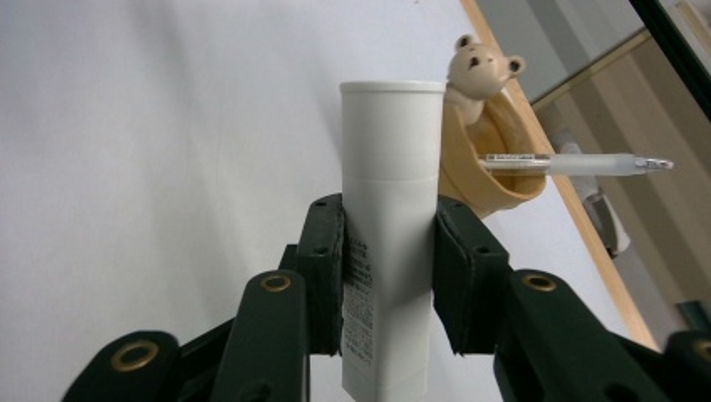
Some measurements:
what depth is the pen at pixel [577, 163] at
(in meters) 0.190 m
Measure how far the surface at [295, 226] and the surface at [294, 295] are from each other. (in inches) 5.0 in
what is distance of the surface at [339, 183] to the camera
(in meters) 0.222 m
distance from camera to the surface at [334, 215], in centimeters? 9.2 cm
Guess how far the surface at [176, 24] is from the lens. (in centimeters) 20.4 cm
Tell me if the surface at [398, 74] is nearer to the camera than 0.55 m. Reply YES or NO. YES
